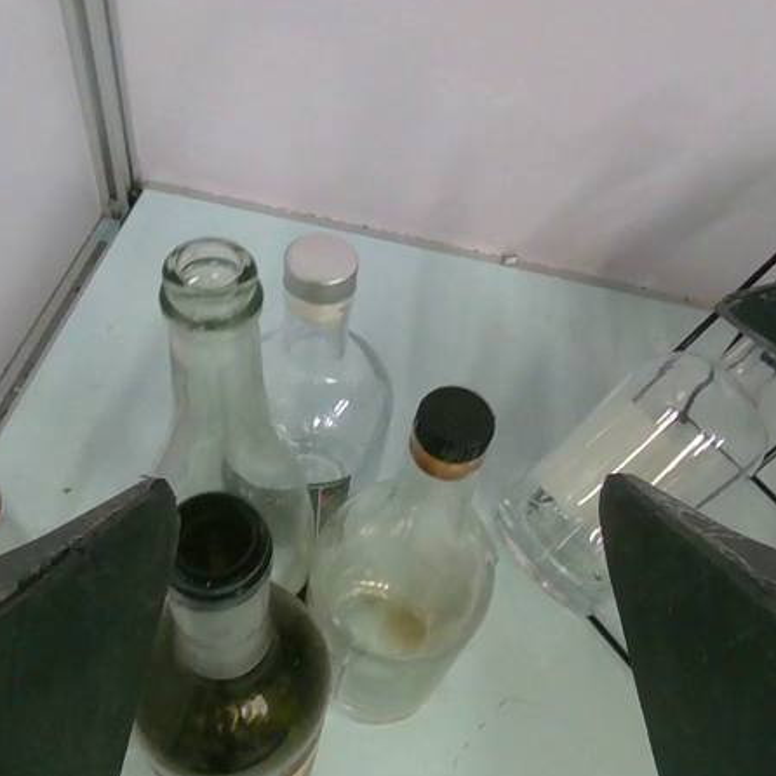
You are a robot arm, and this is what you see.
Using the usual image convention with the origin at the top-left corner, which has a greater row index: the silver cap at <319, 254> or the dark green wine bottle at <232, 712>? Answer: the dark green wine bottle
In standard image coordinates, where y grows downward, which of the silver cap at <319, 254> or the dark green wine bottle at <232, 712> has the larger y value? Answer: the dark green wine bottle
